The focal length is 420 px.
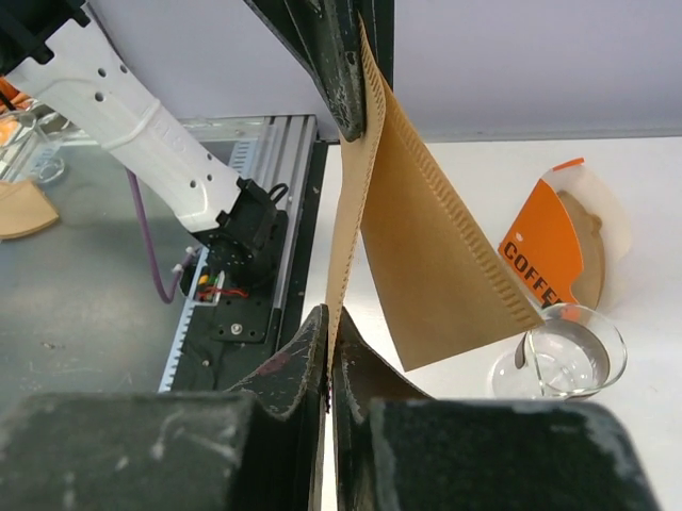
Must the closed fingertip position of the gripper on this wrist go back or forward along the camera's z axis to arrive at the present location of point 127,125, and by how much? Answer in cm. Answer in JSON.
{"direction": "forward", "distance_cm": 19.4}

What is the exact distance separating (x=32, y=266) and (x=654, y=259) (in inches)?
33.23

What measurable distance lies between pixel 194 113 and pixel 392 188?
0.709 meters

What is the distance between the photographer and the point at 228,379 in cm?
48.4

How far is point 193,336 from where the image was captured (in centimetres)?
51.7

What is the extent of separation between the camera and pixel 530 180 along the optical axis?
58.8 centimetres

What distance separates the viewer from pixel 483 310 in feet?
0.388

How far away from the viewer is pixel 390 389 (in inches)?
3.10

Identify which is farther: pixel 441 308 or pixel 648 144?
pixel 648 144

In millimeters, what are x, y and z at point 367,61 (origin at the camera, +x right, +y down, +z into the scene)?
(7, -56, 117)

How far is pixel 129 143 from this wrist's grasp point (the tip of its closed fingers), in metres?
0.295

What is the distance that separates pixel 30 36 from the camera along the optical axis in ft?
0.925

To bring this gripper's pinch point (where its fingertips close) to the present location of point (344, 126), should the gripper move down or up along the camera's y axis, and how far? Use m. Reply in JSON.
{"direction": "up", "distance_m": 0.062}

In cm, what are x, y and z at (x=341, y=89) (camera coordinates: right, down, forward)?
(0.0, -5.0, 12.4)

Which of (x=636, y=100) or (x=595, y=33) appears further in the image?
(x=636, y=100)

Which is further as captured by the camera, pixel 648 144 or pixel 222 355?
pixel 648 144

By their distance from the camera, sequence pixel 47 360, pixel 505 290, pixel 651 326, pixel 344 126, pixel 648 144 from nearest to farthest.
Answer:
pixel 505 290 → pixel 344 126 → pixel 651 326 → pixel 47 360 → pixel 648 144

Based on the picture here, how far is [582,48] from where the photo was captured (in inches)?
22.59

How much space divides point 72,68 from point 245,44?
0.367 meters

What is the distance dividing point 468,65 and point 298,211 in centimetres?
33.0

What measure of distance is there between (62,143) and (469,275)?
2.834 ft

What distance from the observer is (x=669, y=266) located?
49.4 centimetres

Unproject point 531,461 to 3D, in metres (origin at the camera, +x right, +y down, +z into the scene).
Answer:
(0.014, 0.015, 0.031)

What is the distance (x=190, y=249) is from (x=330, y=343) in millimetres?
525

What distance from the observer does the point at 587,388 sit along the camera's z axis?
1.066ft

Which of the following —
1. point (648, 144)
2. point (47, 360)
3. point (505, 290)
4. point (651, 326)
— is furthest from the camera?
point (648, 144)

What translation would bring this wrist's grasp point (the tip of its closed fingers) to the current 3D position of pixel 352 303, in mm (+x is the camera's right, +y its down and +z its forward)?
(18, 36, 371)
